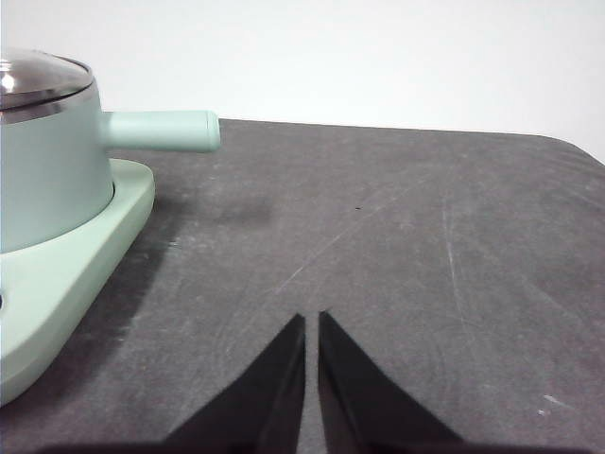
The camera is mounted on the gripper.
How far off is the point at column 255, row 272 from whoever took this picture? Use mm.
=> approximately 356 mm
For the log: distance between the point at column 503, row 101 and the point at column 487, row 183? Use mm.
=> approximately 234 mm
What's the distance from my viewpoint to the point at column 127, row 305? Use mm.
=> approximately 312 mm
